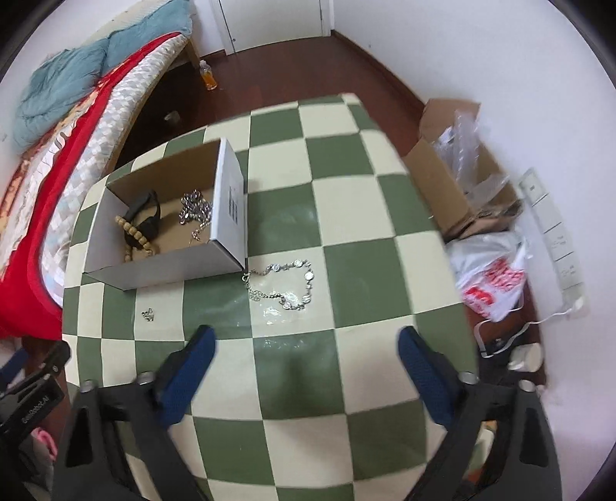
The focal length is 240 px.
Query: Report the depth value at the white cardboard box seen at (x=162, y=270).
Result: about 19.7 centimetres
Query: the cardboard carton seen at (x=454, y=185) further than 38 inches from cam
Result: no
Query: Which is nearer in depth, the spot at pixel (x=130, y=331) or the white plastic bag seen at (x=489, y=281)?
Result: the spot at pixel (x=130, y=331)
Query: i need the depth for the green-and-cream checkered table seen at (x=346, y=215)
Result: about 24.2 centimetres
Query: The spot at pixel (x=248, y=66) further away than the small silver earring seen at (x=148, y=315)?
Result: yes
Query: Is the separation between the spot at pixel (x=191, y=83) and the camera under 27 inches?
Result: no
